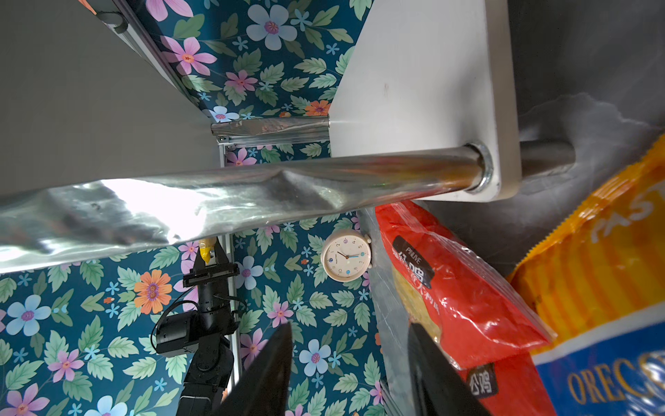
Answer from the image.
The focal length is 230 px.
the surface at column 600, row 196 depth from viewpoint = 11.4 centimeters.
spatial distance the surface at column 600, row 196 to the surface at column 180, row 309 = 81.6 centimeters.
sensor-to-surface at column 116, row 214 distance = 10.2 centimeters.
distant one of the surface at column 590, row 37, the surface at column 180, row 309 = The surface at column 180, row 309.
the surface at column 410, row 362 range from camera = 9.9 centimeters.
